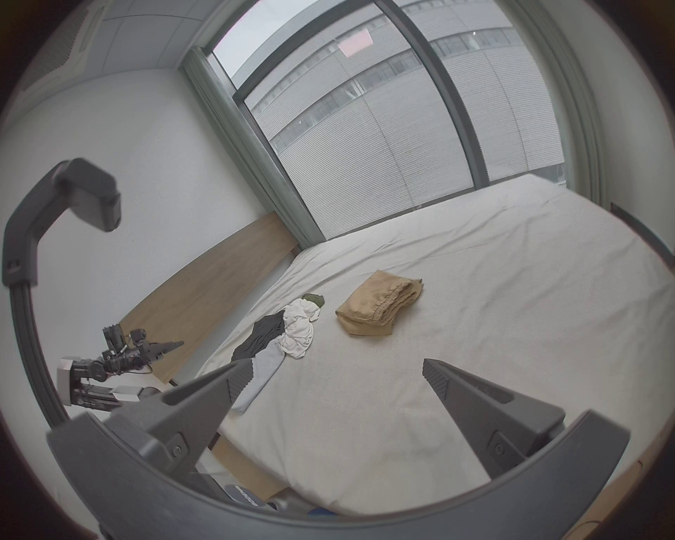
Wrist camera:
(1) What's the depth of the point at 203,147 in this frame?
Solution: 1.11 m
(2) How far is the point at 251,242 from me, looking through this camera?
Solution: 1.31 m
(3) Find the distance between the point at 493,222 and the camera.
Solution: 0.60 m
